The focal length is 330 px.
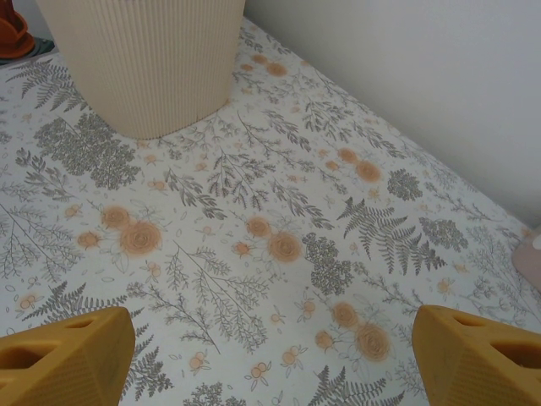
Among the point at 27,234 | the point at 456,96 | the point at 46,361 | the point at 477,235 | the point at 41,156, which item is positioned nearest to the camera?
the point at 46,361

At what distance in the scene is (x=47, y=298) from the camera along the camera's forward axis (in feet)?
1.105

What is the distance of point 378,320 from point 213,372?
0.194 metres

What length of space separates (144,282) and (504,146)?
0.564 metres

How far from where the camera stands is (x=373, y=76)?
0.626m

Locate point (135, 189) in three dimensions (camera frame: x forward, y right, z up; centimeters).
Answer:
(42.5, -17.4, 1.7)

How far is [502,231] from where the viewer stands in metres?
0.499

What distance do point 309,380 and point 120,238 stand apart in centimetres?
26.0

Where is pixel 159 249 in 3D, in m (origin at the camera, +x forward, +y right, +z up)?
(0.387, -0.131, -0.055)

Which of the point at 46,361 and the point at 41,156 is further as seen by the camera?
the point at 41,156

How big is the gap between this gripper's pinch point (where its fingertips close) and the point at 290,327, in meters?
0.291

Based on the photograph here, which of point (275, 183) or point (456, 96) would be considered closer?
point (275, 183)

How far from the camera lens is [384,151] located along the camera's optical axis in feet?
1.796

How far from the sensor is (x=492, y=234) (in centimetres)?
49.1

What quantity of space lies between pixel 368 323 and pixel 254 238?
0.167 meters

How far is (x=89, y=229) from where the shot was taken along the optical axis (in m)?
0.384

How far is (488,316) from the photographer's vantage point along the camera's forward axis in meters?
0.415

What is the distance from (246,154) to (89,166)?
0.211 meters

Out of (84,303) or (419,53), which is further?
(419,53)

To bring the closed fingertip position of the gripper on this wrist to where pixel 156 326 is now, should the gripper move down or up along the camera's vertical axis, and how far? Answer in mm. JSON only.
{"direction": "down", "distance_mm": 93}

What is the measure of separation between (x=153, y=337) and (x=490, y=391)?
1.087 ft

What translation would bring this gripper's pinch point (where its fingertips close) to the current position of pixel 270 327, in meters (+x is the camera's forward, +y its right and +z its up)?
(0.267, -0.001, -0.102)

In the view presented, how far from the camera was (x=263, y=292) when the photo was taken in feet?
1.251

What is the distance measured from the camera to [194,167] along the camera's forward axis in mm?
462

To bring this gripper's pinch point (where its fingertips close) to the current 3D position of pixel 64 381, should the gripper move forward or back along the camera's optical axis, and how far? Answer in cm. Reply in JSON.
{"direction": "back", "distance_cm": 2.8}

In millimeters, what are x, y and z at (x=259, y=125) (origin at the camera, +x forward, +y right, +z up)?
(529, -20, 122)

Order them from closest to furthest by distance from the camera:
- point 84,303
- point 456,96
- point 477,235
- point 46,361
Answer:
point 46,361, point 84,303, point 477,235, point 456,96
